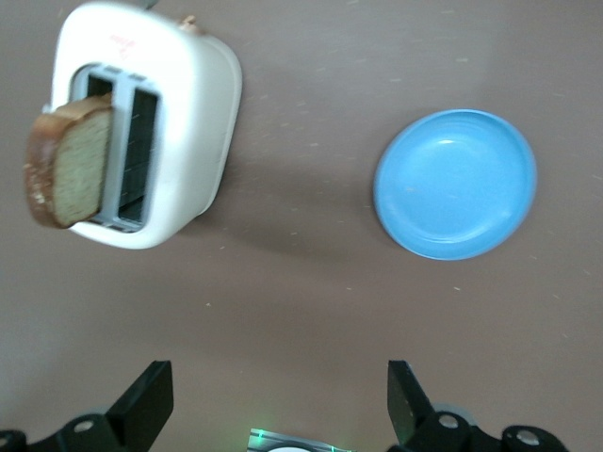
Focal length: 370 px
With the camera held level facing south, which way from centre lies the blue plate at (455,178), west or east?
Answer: West
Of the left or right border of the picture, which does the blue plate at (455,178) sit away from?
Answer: Left
